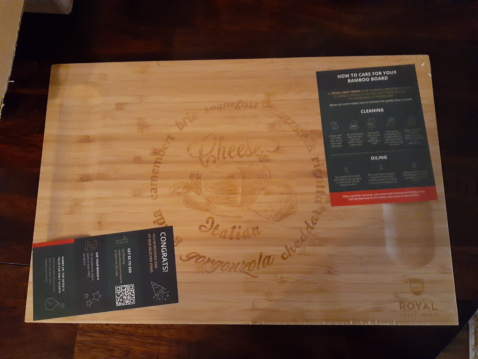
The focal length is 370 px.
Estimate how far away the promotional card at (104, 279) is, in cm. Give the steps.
Edge pixels: (33, 282), (175, 263)
Real size: about 14.2 cm
Size in pixels = sqrt((175 - 33)^2 + (282 - 263)^2) = 143 px
Distance = focal length * real size / size in pixels = 370 * 14.2 / 143 = 36.7 cm
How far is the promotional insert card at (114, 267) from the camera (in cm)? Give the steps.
Edge pixels: (33, 282), (175, 264)
Real size: about 14.3 cm
Size in pixels = sqrt((175 - 33)^2 + (282 - 264)^2) = 143 px
Distance = focal length * real size / size in pixels = 370 * 14.3 / 143 = 37.0 cm
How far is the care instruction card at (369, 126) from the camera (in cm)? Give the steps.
Edge pixels: (368, 67), (384, 203)
Real size: about 14.1 cm
Size in pixels = sqrt((384 - 368)^2 + (203 - 67)^2) = 137 px
Distance = focal length * real size / size in pixels = 370 * 14.1 / 137 = 38.1 cm
